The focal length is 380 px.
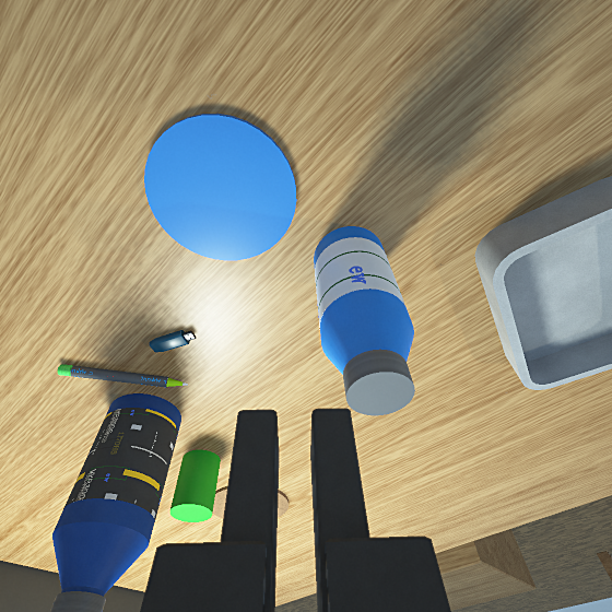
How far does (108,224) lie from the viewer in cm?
23.3

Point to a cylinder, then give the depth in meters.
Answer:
[196, 486], 0.363 meters

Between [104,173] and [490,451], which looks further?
[490,451]

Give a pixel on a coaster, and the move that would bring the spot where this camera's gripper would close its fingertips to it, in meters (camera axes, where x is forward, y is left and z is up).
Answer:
[220, 187], offset (0.108, 0.046, 0.105)

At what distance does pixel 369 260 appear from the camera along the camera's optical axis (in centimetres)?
20.7

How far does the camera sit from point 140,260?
9.82 inches

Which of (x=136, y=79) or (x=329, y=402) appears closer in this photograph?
(x=136, y=79)

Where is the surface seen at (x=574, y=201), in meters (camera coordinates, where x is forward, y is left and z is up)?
(0.223, -0.160, 0.062)

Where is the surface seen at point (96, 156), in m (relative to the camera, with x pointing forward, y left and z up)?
(0.208, 0.116, 0.082)

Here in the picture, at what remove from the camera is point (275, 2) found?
16.9 centimetres

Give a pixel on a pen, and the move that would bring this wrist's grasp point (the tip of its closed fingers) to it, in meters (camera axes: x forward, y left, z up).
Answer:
[117,376], offset (0.200, 0.151, -0.021)

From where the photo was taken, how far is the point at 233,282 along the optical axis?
263mm

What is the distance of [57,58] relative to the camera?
0.588ft

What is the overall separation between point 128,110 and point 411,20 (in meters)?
0.15

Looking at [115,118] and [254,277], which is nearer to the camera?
[115,118]

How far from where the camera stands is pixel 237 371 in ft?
1.05

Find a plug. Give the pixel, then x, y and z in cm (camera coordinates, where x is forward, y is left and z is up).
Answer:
(172, 341), at (28.7, 10.2, -2.7)

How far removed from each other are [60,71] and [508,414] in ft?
1.42

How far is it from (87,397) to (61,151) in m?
0.22

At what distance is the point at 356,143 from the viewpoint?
20.8cm

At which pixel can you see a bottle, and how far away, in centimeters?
[364, 320], 17.3 centimeters

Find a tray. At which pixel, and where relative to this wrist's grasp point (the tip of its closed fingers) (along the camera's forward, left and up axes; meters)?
(553,286), offset (0.162, -0.182, 0.050)

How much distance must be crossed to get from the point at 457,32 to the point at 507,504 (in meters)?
0.54
